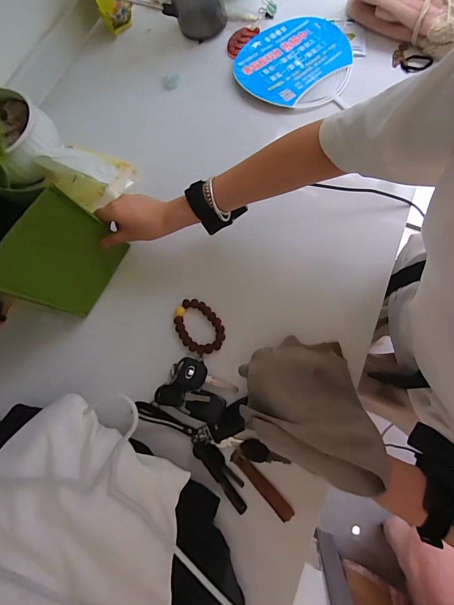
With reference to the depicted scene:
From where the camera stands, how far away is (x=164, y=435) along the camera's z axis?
513 millimetres

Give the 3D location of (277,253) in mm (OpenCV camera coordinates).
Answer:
(85, -83, 559)

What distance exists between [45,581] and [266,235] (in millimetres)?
482

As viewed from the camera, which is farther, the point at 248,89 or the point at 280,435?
the point at 248,89

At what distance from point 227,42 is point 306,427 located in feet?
2.239

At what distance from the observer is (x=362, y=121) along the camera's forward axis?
0.284m

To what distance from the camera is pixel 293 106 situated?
567mm

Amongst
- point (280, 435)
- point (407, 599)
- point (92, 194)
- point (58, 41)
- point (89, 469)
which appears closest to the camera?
point (280, 435)

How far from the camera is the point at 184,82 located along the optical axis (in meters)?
0.608

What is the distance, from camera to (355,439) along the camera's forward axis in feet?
1.244

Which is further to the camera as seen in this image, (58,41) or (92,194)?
(58,41)

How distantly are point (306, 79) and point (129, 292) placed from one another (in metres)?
0.492

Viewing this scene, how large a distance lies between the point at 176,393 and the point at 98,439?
10.3 centimetres

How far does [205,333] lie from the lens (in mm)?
526

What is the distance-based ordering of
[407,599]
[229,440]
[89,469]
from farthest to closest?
[407,599], [229,440], [89,469]

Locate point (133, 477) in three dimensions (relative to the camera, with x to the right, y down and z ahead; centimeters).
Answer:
(-9.8, 18.6, 43.5)

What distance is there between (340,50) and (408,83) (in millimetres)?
440

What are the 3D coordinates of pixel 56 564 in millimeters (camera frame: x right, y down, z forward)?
(-172, 265, 436)

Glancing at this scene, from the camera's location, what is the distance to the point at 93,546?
1.408 ft

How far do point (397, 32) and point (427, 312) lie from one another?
546 mm

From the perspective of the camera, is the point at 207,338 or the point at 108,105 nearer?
the point at 207,338

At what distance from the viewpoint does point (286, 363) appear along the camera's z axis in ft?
1.492

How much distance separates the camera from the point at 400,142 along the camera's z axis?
0.268m
